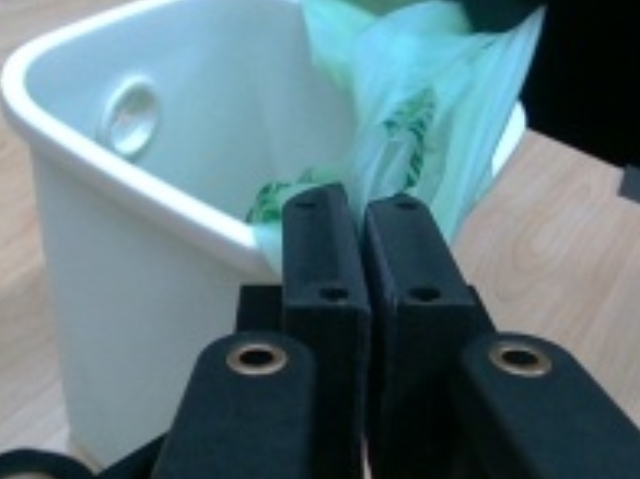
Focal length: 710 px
[request] Tell me how far into the scene the spot at pixel 398,270 sits, measured from the camera. In m, please.
[reply] approximately 0.085 m
[request] How far away from the viewer does the spot at pixel 474,277 sit? In m, please.
[reply] approximately 0.400 m
[request] How far is the spot at pixel 441,168 from me, looking through this camera? In m, please.
[reply] approximately 0.161 m
[request] Estimate the extra distance from the camera to the spot at pixel 237,277 compared with the spot at pixel 221,382. In m, please.
[reply] approximately 0.088 m
[request] Range to the spot at pixel 260,168? In m, please.
[reply] approximately 0.280 m
[request] Using depth, how far is the spot at pixel 441,168 from the spot at pixel 474,277? In m, please.
[reply] approximately 0.249 m
[request] Say the depth of the spot at pixel 608,109. In m, please.
[reply] approximately 1.224 m
